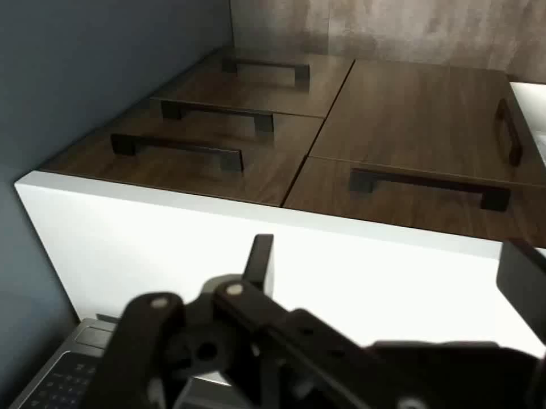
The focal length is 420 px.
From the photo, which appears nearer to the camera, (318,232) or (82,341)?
(318,232)

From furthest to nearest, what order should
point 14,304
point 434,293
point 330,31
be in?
point 330,31, point 14,304, point 434,293

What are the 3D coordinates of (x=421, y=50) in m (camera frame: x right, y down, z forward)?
(0.402, -0.420, 1.106)

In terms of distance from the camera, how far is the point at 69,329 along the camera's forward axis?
2.343ft

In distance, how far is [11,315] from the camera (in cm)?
60.6

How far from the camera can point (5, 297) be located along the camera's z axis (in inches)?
23.36

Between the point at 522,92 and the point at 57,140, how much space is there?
1.008m

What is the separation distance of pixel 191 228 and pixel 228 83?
0.493 m

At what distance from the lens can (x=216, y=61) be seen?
3.505 ft

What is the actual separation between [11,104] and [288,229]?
15.55 inches

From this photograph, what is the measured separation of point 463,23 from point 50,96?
956mm

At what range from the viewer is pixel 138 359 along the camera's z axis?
90 mm

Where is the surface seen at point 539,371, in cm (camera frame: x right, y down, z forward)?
(4.9, 3.1, 7.3)

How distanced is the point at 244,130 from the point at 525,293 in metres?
0.637

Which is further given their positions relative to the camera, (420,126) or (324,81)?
(324,81)

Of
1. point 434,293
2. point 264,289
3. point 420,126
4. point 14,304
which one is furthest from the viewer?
point 420,126

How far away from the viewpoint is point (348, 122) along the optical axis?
2.561 feet

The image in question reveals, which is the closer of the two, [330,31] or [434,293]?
[434,293]

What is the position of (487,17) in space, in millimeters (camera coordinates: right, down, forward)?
(540, -472, 1012)

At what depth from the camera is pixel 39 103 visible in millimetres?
612

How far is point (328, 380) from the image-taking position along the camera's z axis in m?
0.076

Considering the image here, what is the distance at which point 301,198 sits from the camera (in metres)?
0.573

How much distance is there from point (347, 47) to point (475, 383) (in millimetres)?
1204
